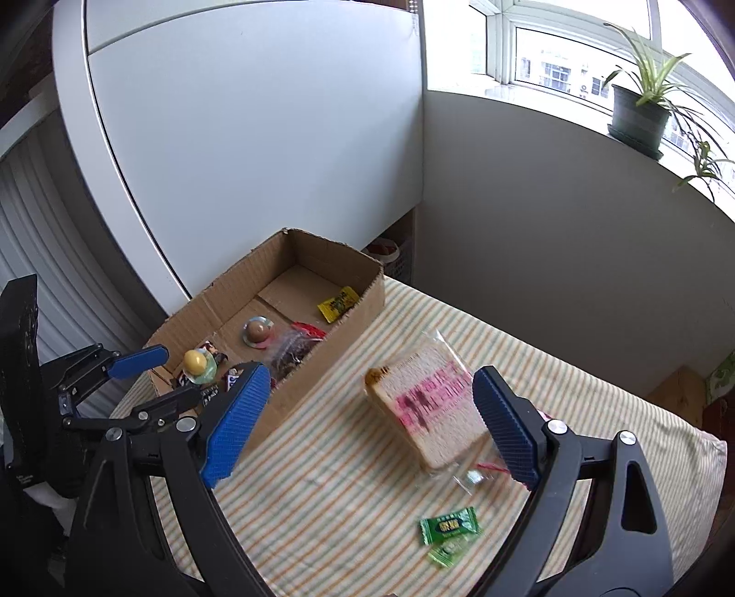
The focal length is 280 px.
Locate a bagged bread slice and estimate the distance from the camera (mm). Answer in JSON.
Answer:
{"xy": [427, 404], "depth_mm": 217}

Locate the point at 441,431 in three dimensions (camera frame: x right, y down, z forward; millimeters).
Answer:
(59, 115, 204)

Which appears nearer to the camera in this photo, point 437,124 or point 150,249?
point 150,249

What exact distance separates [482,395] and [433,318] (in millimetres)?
223

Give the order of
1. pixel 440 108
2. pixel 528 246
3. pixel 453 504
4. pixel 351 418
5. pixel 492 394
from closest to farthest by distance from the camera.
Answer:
pixel 492 394 → pixel 453 504 → pixel 351 418 → pixel 440 108 → pixel 528 246

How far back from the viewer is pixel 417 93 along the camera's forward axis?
52.9cm

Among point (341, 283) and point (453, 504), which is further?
point (341, 283)

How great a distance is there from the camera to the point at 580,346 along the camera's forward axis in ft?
2.143

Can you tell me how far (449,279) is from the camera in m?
0.869

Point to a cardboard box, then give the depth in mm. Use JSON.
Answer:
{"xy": [353, 312], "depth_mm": 262}

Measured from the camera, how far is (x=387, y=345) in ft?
0.994

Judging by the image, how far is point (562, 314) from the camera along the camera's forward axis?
64.9 centimetres

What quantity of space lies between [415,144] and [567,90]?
2.984 feet

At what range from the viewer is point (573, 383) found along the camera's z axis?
0.238 meters

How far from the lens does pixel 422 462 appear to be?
19.1 cm

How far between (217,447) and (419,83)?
70.4cm

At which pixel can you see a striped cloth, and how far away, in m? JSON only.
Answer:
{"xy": [321, 464], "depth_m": 0.217}

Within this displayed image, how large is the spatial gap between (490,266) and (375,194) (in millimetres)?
381

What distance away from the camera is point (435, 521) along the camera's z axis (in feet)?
0.561

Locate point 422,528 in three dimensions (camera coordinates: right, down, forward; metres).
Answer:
(0.044, 0.196, 0.167)
